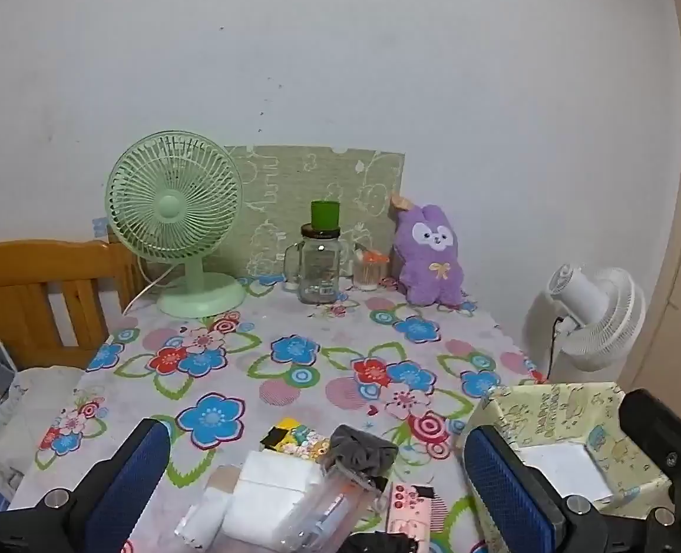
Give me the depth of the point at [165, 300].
Around 61.7 cm
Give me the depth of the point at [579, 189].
Around 81.8 cm
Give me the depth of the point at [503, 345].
Around 58.1 cm
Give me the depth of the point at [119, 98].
Around 58.1 cm
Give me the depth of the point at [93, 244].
Around 64.9 cm
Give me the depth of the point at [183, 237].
Around 51.0 cm
